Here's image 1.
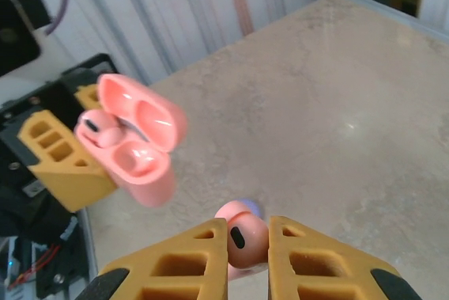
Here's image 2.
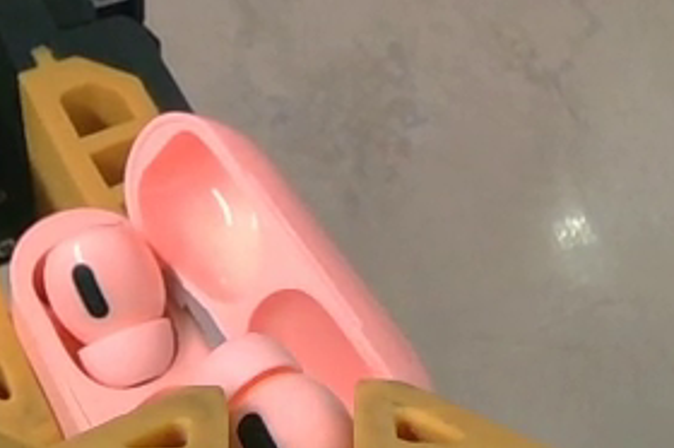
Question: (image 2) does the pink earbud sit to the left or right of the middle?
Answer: left

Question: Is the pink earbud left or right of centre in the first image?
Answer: left

